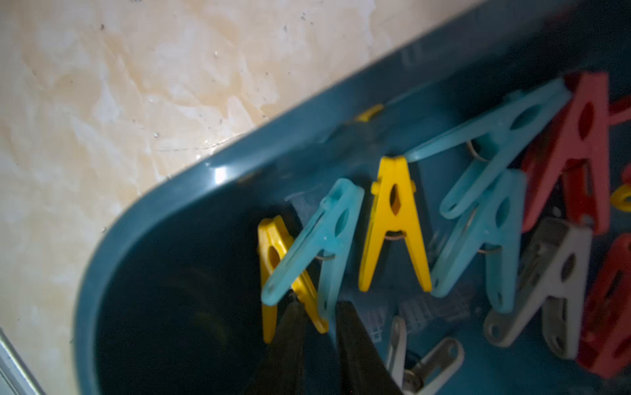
lateral delta fingertips to the light-blue clothespin at (x=502, y=130)
(in centimetres) Positive means right. 6.6
Is the red clothespin at (x=568, y=152) inside 5.8 centimetres of the manipulator's finger tips? Answer yes or no. no
camera to the light-blue clothespin at (x=502, y=130) distance pls
(in centimetres) 8.4
State the up/down offset of the light-blue clothespin at (x=502, y=130) from the gripper's pointing line in the end effector's frame. (in centimetres) Count down as positive. -7.1
